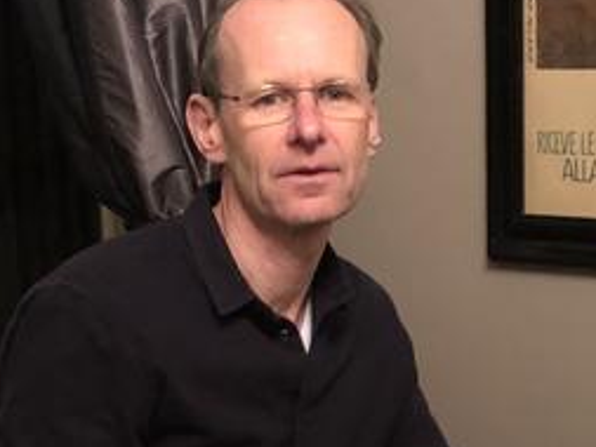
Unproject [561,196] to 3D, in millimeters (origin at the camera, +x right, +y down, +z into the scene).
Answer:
(385, -40, 2032)

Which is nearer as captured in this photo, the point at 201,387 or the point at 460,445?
the point at 201,387

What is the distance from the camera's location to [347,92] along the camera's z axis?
144cm

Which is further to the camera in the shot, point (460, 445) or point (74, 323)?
point (460, 445)

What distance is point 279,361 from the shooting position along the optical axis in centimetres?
143

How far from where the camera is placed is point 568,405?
2.08 metres

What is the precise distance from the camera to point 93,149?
7.15 ft

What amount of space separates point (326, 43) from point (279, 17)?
53 mm

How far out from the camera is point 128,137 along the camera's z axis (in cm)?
213

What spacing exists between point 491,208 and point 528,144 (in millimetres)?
124

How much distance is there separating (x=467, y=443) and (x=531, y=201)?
43cm

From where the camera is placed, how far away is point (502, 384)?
7.15ft

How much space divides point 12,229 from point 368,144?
1.19 meters

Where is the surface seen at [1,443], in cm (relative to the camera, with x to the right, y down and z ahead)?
(-28, 21, 133)

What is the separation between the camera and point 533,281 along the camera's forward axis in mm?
2113

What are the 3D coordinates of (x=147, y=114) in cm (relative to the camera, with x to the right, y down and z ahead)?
(-22, -16, 213)

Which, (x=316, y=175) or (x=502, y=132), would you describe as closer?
(x=316, y=175)

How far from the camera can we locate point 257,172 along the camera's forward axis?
1.42 meters

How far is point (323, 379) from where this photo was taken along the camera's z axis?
148 centimetres

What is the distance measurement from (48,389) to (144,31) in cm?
94

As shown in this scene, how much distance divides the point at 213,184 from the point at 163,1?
2.25 ft
